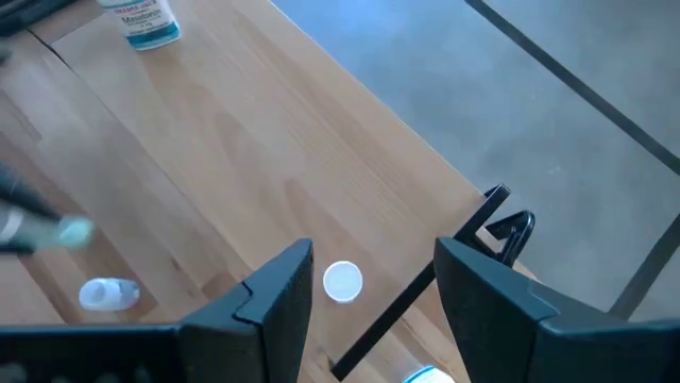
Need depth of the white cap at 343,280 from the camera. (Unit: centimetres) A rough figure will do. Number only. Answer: 23
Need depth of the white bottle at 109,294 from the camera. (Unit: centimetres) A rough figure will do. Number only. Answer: 35
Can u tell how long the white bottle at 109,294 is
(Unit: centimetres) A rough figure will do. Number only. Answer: 6
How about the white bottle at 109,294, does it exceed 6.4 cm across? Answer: No.
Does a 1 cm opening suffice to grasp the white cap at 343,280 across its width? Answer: No.
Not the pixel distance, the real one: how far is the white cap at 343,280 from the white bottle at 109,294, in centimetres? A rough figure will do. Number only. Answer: 28
